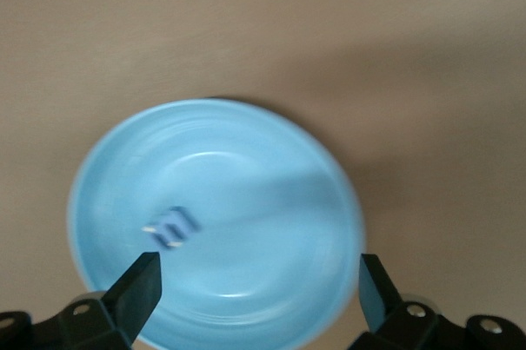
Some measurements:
Prompt: Give the distance from the end effector fingertips to the blue plate located at 287,193. (Unit: inches)
Response: 3.2 inches

Prompt: how far is the small blue letter located at 174,227 in front of gripper along the direction its pointing
(Unit: inches)
Response: 3.1 inches

Prompt: To center the gripper on the small blue letter located at 174,227, go left or right?
Response: left

